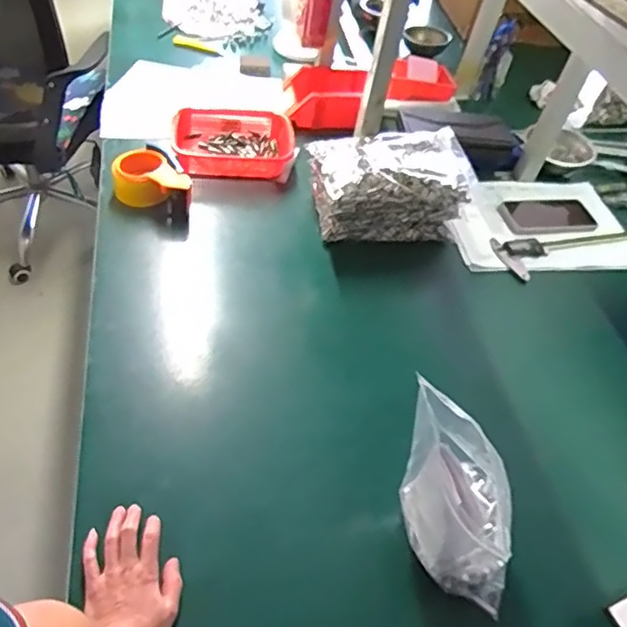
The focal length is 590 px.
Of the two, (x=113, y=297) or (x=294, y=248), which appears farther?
(x=294, y=248)

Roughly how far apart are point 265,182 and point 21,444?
4.131ft

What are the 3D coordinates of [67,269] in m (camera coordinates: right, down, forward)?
(-0.819, -0.146, 1.877)

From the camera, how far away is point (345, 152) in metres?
0.949

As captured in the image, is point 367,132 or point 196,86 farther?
point 196,86

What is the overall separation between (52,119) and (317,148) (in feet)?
3.109

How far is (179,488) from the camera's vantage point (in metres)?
0.665

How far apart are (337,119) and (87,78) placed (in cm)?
90.7

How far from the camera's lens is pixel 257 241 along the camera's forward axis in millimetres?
992

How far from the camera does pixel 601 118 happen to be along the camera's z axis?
53.49 inches

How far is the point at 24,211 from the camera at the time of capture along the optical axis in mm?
1964

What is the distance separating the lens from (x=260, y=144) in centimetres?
112.5

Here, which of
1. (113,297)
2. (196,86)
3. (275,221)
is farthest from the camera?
(196,86)

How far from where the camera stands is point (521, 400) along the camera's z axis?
0.848 metres

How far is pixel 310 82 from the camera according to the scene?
4.048ft

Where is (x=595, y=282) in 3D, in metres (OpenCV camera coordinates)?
(0.447, -0.053, 1.026)

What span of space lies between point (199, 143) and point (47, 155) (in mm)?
725

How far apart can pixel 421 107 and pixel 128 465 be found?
924mm

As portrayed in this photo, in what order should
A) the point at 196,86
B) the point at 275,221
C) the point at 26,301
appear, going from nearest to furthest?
the point at 275,221 → the point at 196,86 → the point at 26,301

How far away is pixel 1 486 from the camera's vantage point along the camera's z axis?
5.614 feet

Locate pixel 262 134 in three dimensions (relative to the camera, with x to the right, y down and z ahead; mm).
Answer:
(-101, -347, 1130)

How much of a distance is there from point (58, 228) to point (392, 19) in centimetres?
149.4

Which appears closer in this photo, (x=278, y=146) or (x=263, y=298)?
(x=263, y=298)
